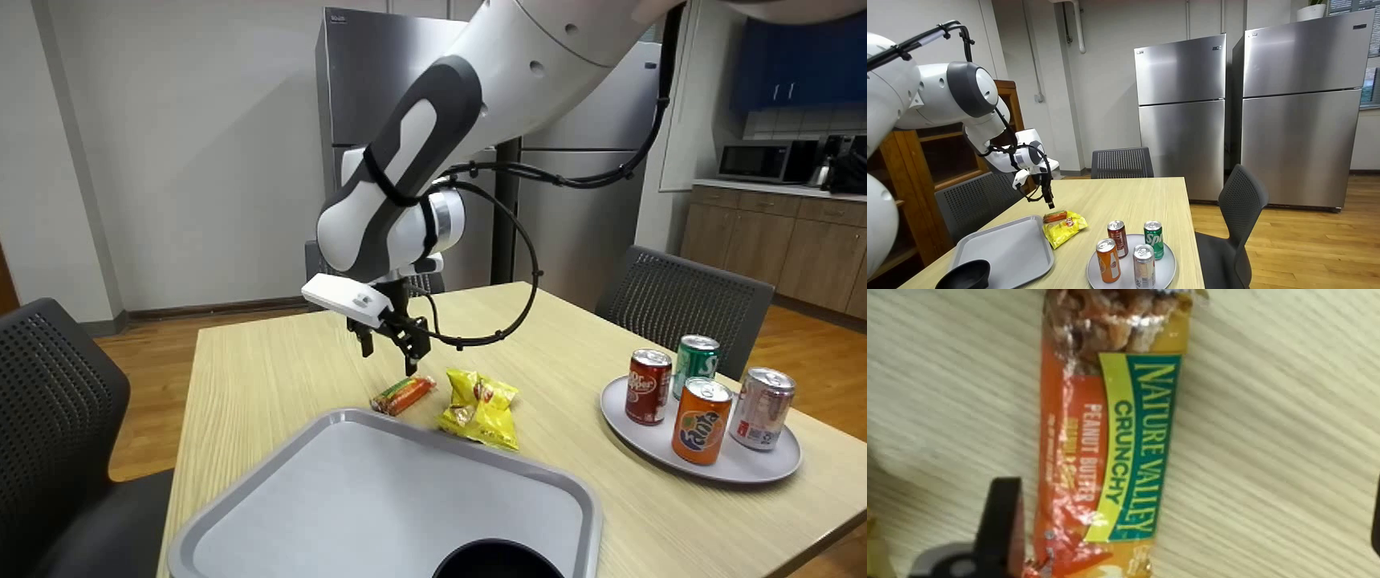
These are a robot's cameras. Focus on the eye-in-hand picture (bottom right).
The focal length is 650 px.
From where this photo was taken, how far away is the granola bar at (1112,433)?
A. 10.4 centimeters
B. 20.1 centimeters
B. 20.1 centimeters
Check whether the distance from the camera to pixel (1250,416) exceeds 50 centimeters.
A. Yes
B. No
B. No
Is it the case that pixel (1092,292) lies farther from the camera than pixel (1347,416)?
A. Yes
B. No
B. No
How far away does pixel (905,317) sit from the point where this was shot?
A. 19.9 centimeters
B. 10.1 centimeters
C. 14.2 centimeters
A. 19.9 centimeters
